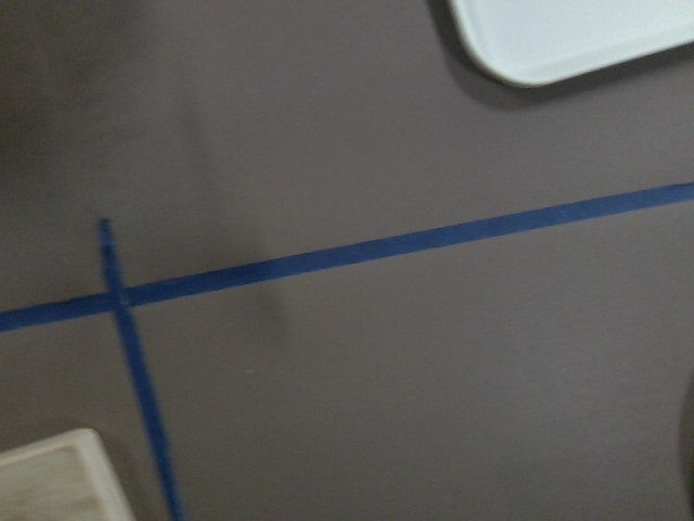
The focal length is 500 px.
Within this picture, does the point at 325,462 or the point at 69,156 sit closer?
the point at 69,156

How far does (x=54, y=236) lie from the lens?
247 millimetres

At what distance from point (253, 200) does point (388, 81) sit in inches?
3.71

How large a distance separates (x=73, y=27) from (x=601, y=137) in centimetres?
27.4

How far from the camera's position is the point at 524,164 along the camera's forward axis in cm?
26.7

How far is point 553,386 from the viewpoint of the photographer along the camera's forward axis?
0.904 ft

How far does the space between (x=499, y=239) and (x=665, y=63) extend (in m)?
0.135

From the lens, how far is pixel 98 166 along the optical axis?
247mm

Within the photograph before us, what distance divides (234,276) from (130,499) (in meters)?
0.127

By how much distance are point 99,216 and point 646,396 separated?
30.5cm

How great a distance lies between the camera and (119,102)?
247 millimetres

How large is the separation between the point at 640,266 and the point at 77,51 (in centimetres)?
31.0

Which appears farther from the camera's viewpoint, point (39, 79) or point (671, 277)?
point (671, 277)

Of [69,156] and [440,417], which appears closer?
[69,156]

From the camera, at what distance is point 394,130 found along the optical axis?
0.872 ft

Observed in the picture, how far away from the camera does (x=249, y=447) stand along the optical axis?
26.5 centimetres

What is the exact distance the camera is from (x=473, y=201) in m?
0.271

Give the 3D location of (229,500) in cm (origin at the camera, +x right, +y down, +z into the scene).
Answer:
(-6.2, 12.5, 26.6)

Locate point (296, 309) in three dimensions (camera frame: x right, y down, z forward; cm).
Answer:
(-2.7, 2.4, 26.4)

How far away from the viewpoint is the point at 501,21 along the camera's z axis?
27.0 cm

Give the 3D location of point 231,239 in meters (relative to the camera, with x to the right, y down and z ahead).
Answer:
(-0.059, -0.012, 0.258)
